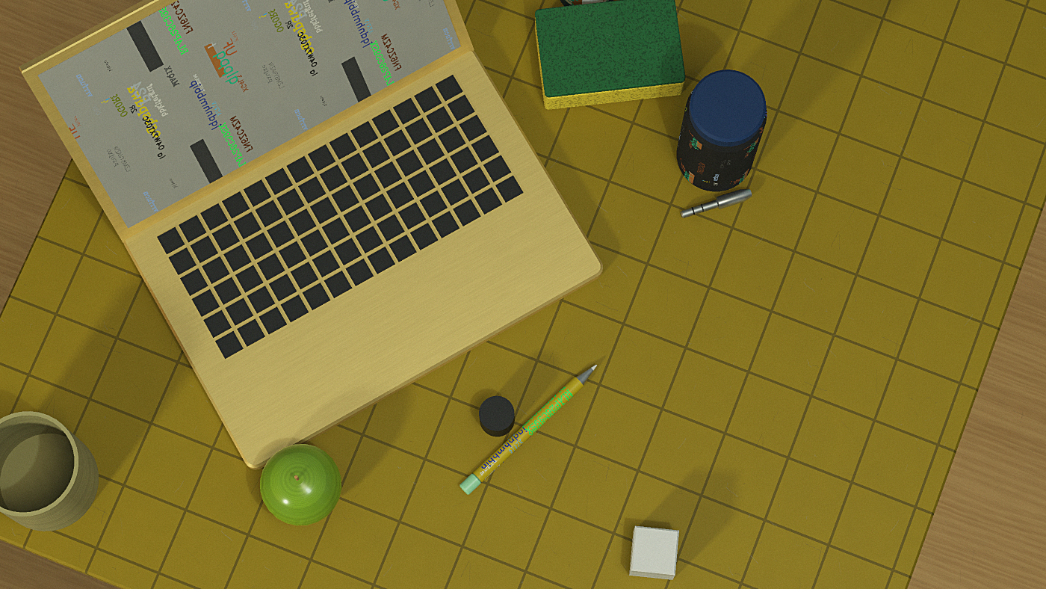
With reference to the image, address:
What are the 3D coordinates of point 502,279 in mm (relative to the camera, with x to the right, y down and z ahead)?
(-16, -11, 1797)

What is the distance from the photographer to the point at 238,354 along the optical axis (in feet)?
5.85

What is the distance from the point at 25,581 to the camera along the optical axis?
240.5 cm

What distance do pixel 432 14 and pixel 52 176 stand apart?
0.83m

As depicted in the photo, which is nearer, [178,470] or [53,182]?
[178,470]

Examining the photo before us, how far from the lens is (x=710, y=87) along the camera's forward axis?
67.18 inches

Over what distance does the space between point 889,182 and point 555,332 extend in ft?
0.94

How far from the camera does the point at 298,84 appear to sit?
5.846ft

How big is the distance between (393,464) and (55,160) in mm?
879

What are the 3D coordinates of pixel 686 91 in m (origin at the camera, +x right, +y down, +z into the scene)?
(0.129, -0.160, 1.844)

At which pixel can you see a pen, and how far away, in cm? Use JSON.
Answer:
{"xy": [525, 431], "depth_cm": 177.1}

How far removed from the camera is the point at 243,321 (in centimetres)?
178.9

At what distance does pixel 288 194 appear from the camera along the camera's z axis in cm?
181.2

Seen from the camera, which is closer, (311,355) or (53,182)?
(311,355)

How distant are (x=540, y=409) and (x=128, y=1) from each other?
3.212ft

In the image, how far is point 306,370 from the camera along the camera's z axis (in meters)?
1.78

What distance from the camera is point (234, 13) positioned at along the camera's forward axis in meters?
1.71

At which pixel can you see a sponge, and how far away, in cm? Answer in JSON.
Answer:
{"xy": [609, 52], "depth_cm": 181.2}
